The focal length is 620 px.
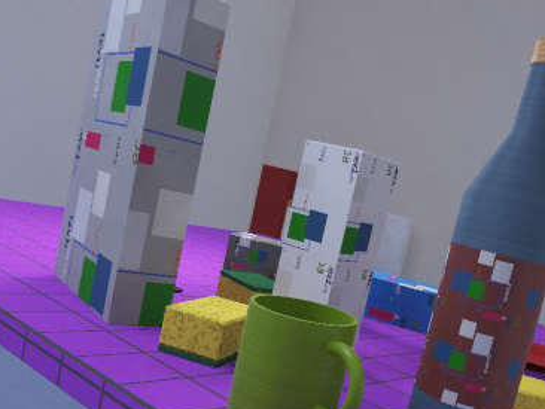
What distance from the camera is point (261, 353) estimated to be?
401 millimetres

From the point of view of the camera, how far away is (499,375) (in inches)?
15.57

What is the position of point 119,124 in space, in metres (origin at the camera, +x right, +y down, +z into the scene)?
(-0.139, -0.072, 0.628)

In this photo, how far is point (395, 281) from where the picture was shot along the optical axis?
87.3 centimetres

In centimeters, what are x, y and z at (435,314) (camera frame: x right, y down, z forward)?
(11.7, 7.9, 42.9)

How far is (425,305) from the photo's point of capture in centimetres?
83.7

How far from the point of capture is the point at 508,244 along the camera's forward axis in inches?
15.47

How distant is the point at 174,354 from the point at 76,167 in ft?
0.941

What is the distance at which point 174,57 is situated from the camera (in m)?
0.581

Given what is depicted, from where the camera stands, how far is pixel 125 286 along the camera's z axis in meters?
0.586

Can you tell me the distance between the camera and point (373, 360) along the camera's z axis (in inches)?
25.05

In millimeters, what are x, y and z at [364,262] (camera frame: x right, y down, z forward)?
(88, 56, 590)

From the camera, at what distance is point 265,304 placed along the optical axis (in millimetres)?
454
